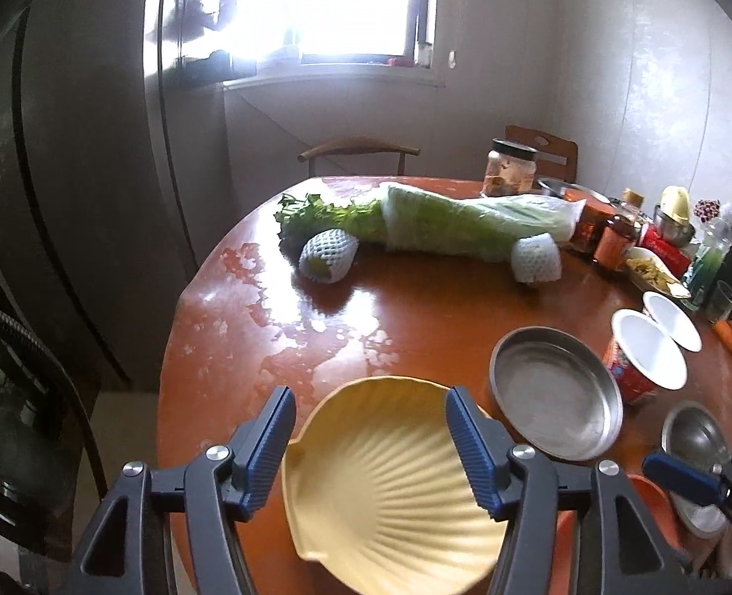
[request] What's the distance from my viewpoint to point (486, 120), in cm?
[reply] 119.2 cm
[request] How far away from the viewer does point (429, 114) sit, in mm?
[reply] 1157 mm
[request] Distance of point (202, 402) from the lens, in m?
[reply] 0.213 m
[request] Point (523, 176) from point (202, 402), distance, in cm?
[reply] 59.7 cm
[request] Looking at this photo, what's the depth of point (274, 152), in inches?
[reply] 45.1 in
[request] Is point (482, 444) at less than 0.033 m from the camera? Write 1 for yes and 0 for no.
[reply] 0
